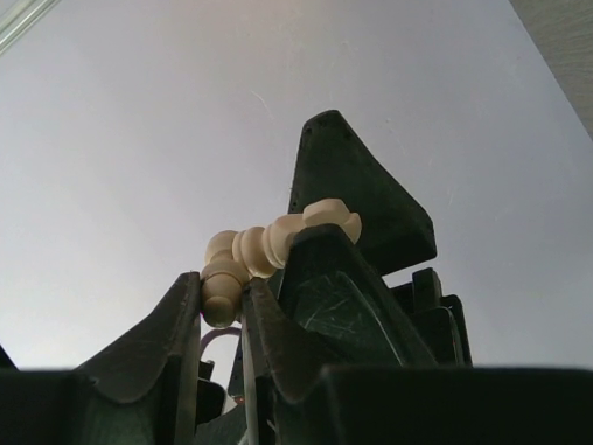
In terms of distance from the camera, by what margin does the spot at (301,64) exceed the spot at (152,368)?
(A) 2.22 m
(B) 1.16 m
(C) 0.61 m
(C)
What's the 3D distance the spot at (152,368) to the spot at (362,75)?
(A) 0.41 m
(B) 0.65 m
(B)
distance from the spot at (301,64) to the spot at (330,12)?
(A) 0.13 m
(B) 0.04 m
(C) 0.02 m
(D) 0.07 m
(D)
